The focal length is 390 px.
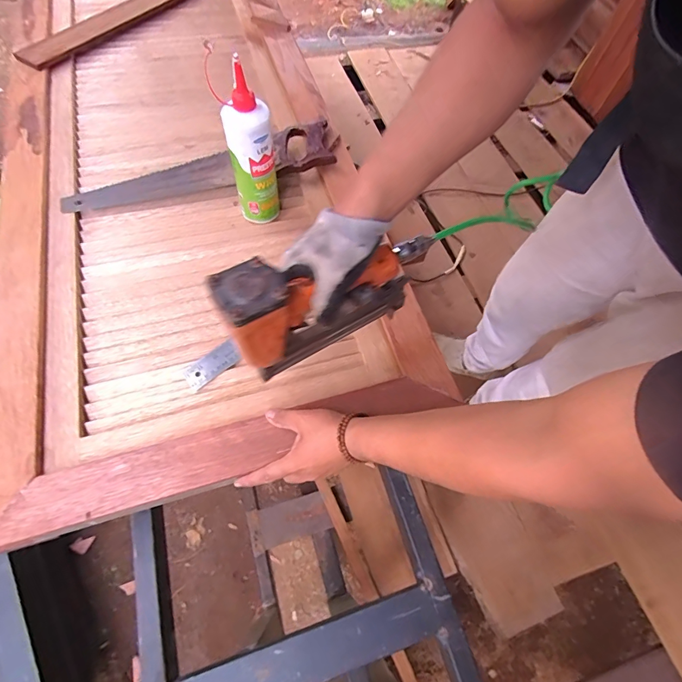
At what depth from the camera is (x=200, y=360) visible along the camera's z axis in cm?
56.2

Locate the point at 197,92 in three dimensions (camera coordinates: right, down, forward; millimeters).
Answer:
(-307, -534, 847)

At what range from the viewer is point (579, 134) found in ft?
5.29

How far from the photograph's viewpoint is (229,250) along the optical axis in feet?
2.17

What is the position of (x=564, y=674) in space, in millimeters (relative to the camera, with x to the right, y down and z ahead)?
(800, 1190, 1410)

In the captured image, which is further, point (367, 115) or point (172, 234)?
point (367, 115)

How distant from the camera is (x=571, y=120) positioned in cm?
159.1

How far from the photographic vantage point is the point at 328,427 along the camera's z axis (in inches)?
18.00

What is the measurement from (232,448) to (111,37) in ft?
3.23

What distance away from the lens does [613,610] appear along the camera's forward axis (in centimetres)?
151.8

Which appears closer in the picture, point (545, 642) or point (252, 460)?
point (252, 460)

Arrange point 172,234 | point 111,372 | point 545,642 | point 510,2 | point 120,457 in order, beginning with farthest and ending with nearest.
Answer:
point 545,642 > point 172,234 > point 111,372 > point 120,457 > point 510,2

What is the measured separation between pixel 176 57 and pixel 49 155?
0.41 metres

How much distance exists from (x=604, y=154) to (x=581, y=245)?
151 millimetres

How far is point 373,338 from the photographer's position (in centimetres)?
59.0

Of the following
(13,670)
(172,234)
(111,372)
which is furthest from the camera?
(13,670)

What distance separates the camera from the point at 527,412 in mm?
290

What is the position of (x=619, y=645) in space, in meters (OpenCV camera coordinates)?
(1.033, 1.129, 1.465)

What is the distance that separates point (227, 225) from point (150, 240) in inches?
5.02

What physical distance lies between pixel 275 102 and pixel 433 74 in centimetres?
65.5

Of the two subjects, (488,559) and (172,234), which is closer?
(172,234)

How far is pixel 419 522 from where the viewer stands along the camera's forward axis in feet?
1.89

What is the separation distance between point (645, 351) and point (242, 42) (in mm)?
1048
